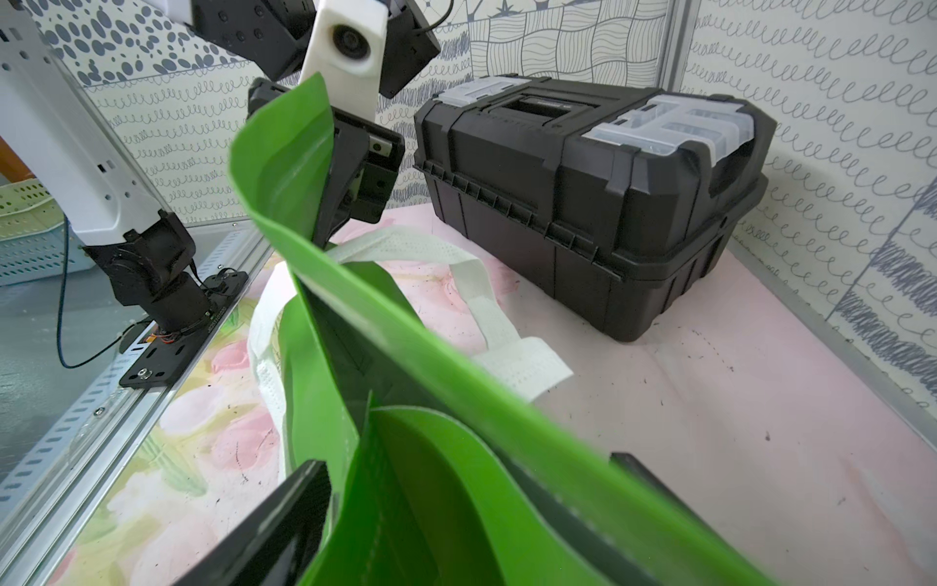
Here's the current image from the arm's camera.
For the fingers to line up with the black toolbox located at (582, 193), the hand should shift 103 mm right.
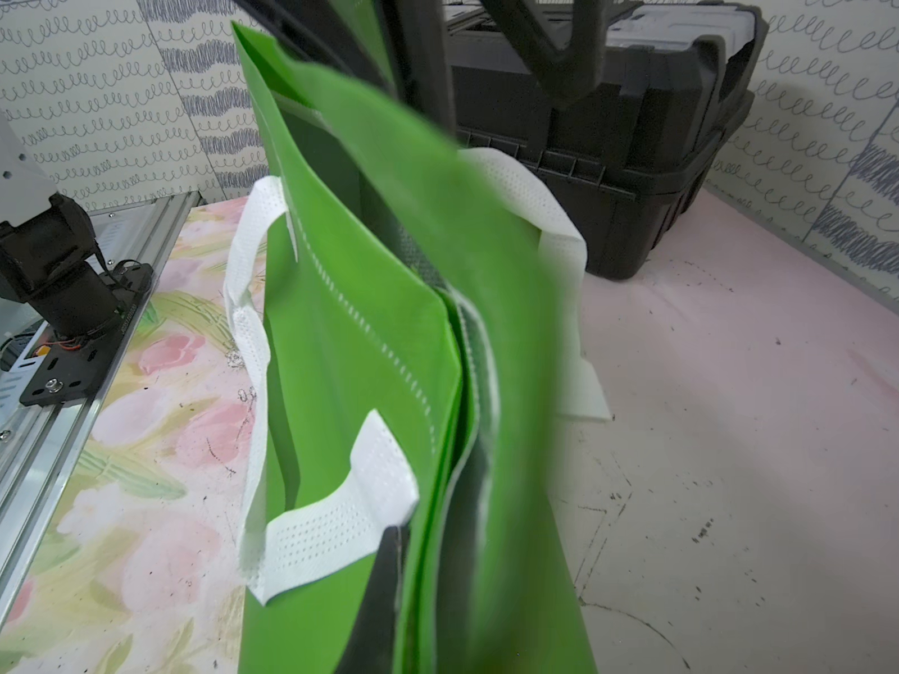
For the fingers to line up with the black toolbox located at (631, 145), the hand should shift 172 mm right.
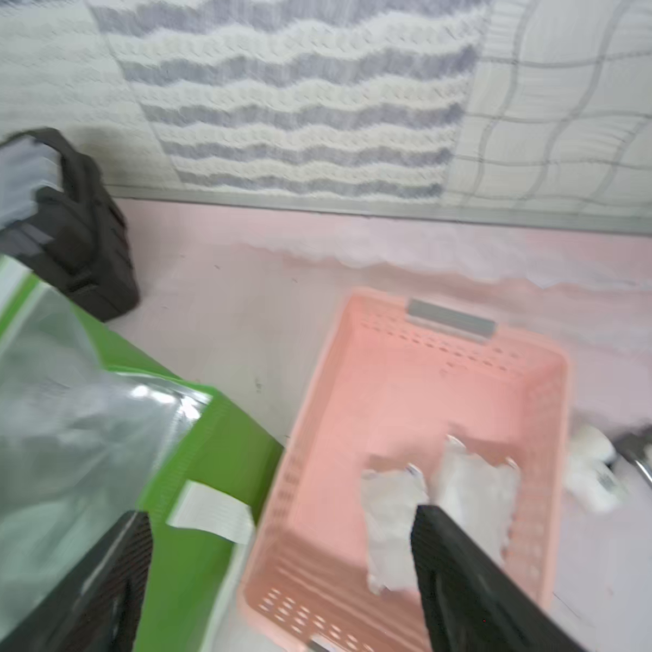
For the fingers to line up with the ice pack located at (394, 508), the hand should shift 112 mm right.
